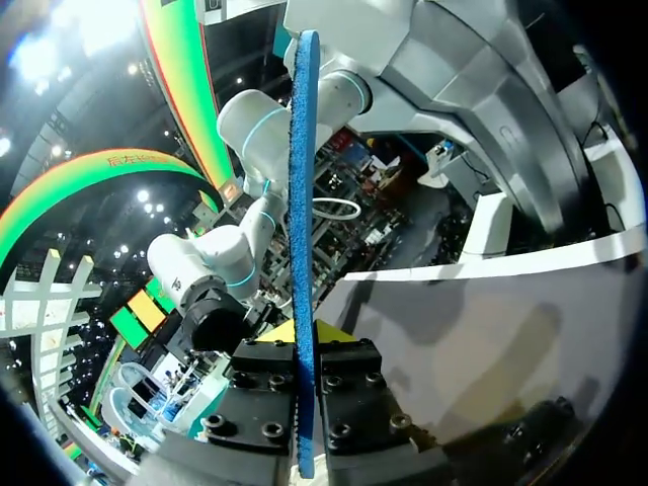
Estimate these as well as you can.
Estimate the camera's range to point (178, 219). Report lengths in inches.
approximately 236.9 inches
What's farther from the viewpoint: point (185, 380) or point (187, 261)?
point (185, 380)
Need depth of point (295, 344) from the camera. Report lengths in inches.
approximately 3.3 inches
Tell me if point (428, 352) is nearer to the camera than 8.9 inches. (Y/N)
N
whats closer to the camera point (206, 105) or point (336, 102)
point (336, 102)
